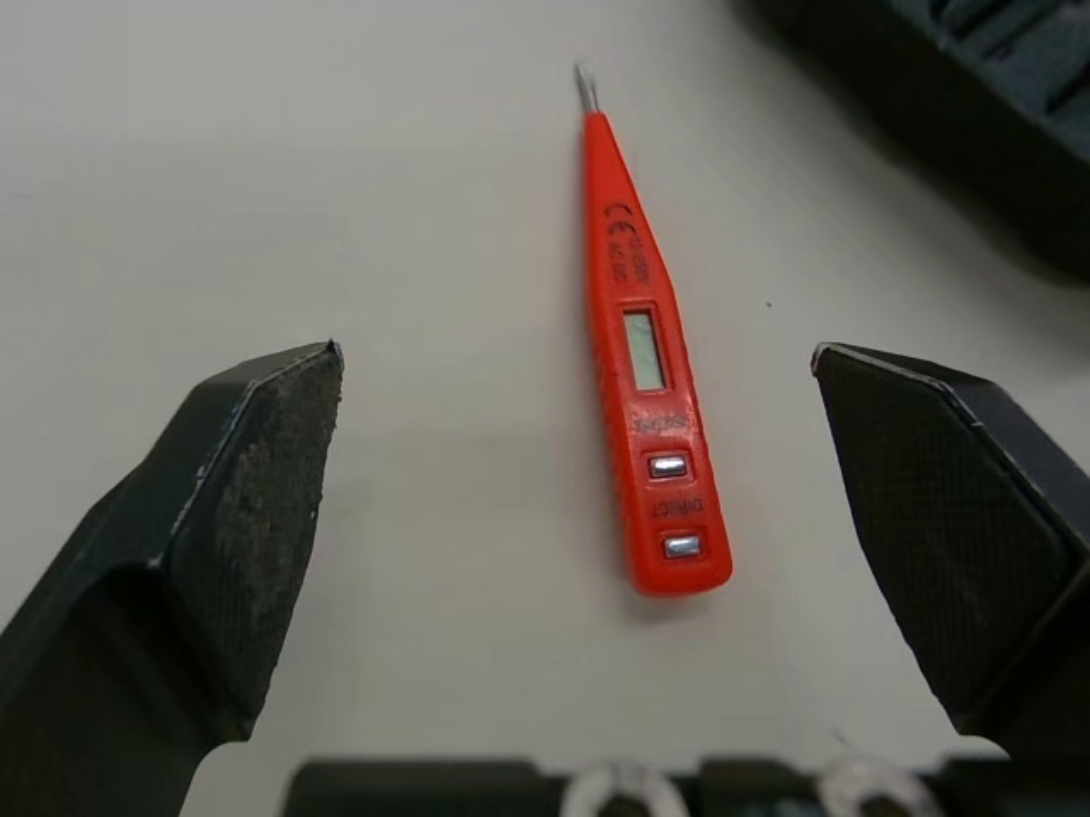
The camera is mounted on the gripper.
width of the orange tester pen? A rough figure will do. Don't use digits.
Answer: nineteen millimetres
